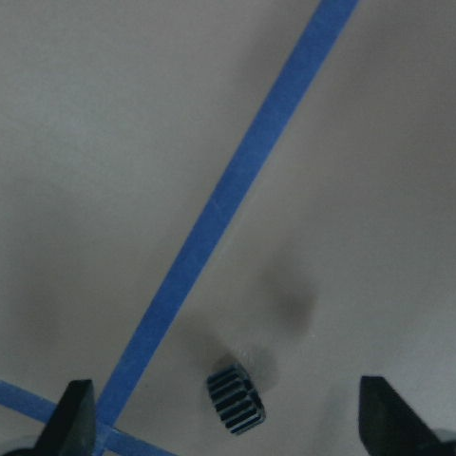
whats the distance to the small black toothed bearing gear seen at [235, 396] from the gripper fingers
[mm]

5 millimeters

